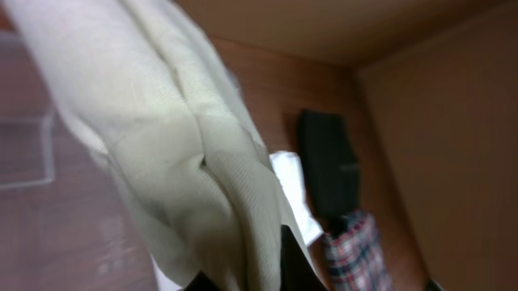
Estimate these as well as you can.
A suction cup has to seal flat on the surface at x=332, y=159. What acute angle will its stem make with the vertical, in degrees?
9°.
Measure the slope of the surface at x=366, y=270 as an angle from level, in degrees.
6°.
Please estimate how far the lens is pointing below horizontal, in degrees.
46°.
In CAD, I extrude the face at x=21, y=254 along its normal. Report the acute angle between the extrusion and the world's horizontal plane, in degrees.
90°.
